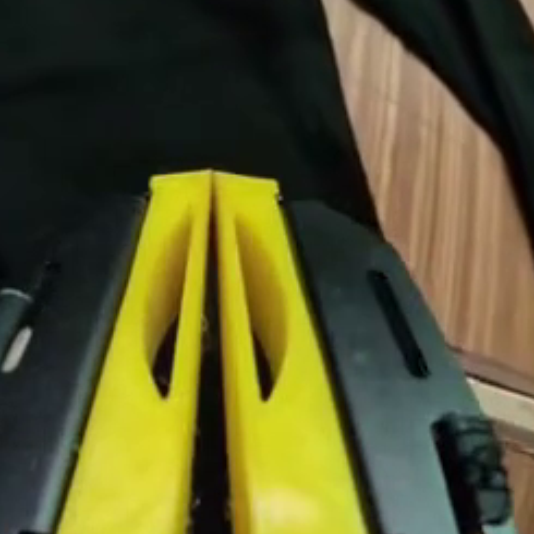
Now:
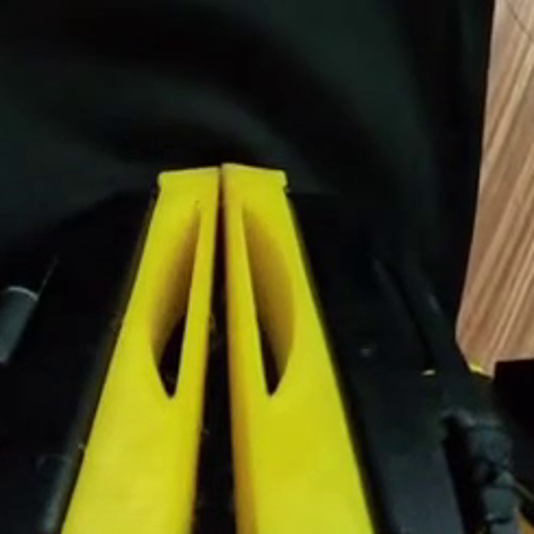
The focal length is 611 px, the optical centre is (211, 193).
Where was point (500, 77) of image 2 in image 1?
[370, 135]
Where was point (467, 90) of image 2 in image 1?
[340, 145]
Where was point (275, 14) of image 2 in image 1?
[198, 133]
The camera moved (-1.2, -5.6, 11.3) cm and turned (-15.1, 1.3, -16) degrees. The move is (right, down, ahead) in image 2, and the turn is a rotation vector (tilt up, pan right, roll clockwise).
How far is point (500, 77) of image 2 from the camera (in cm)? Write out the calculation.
Same point in image 1: (370, 135)
Lens distortion: too large to triangulate
Estimated depth: about 24.0 cm
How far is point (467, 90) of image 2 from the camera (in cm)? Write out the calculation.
Same point in image 1: (340, 145)
Lens distortion: too large to triangulate
Estimated depth: about 21.3 cm
